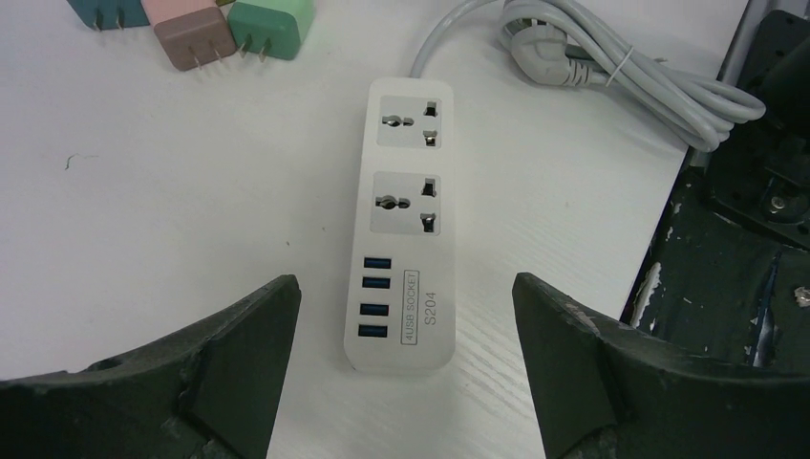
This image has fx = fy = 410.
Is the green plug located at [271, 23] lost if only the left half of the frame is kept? No.
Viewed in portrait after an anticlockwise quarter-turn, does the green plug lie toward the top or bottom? Bottom.
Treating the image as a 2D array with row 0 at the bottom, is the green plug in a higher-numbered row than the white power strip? Yes.
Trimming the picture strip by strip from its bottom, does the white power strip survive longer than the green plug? No.
